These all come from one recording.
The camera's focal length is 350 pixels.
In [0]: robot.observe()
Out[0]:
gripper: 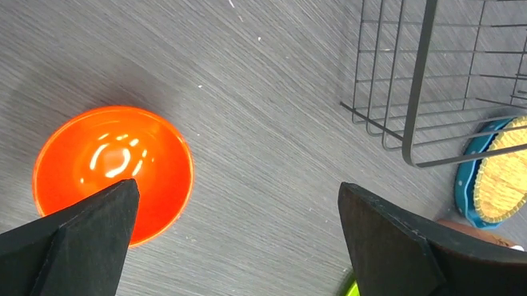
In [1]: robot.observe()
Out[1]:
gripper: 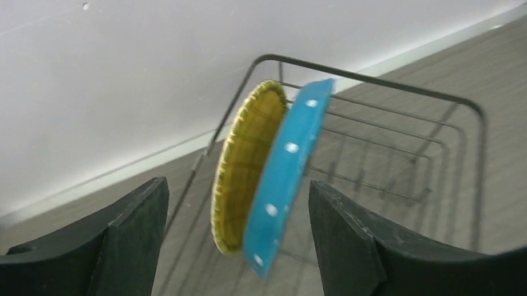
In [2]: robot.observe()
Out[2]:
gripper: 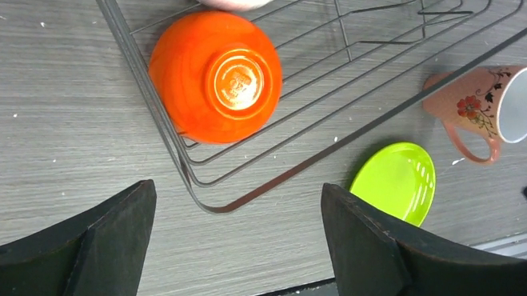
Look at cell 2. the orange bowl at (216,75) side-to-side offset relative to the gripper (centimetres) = left: 1.5
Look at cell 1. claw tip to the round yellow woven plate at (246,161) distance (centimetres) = 14.3
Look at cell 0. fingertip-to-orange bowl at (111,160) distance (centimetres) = 16.3
